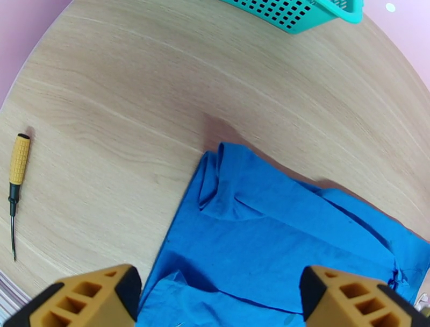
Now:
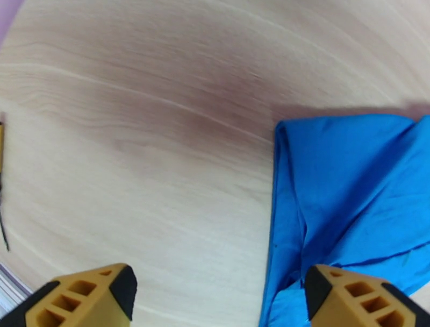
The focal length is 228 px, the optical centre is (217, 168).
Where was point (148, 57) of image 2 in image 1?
[182, 113]
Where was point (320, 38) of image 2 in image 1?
[302, 110]
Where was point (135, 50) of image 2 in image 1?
[172, 105]
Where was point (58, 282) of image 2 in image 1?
on the gripper
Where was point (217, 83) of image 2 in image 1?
[231, 140]
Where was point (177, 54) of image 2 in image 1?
[204, 115]
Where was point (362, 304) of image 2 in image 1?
on the gripper
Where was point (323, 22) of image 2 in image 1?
[305, 96]
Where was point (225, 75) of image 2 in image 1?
[237, 135]
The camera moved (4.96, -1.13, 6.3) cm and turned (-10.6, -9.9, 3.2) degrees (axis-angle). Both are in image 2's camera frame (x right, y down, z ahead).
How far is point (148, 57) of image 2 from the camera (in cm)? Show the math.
Match in image 1: (182, 113)
Lens distortion: too large to triangulate
Depth ≈ 14.6 cm
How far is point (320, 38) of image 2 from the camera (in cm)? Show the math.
Match in image 1: (302, 110)
Lens distortion: too large to triangulate
Depth ≈ 14.6 cm
